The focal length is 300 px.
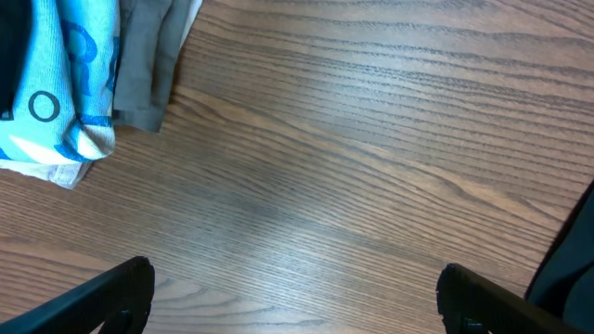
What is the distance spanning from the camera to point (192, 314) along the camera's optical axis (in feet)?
0.895

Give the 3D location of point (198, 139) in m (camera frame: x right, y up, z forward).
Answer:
(-0.076, 0.022, 0.228)

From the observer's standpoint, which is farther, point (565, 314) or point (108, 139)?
point (565, 314)

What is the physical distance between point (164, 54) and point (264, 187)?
116 mm

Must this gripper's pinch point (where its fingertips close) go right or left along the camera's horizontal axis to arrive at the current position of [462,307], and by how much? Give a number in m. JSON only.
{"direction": "right", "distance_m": 0.046}

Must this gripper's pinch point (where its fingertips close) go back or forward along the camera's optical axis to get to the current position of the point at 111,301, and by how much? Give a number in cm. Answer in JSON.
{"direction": "back", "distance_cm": 2.1}

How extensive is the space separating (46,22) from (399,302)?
30.6cm

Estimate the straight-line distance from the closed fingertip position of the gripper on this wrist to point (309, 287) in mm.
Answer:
184

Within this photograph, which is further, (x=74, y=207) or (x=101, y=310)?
(x=74, y=207)

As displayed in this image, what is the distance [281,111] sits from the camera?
0.223 m

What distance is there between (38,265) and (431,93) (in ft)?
1.158

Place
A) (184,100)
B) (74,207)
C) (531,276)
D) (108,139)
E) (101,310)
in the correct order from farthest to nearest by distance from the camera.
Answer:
(531,276)
(74,207)
(184,100)
(108,139)
(101,310)

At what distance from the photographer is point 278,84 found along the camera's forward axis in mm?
218

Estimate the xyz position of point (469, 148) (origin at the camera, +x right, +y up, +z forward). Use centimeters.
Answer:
(13.2, 1.5, 23.2)

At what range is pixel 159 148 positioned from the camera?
0.756ft

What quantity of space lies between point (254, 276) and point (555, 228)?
0.258 metres

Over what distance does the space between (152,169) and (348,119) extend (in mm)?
156

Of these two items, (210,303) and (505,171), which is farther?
(210,303)

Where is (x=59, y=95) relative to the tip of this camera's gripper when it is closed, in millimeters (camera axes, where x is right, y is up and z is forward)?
(-108, 67, 41)

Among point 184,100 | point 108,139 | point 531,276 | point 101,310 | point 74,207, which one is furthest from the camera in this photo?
point 531,276

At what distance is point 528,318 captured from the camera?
0.060m

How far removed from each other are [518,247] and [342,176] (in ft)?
0.546

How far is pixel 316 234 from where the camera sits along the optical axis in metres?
0.251

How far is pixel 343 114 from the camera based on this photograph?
0.224 m

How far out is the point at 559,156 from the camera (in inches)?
9.23

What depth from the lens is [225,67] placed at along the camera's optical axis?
214 millimetres

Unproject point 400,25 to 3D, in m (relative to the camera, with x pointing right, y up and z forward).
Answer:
(0.071, 0.099, 0.208)
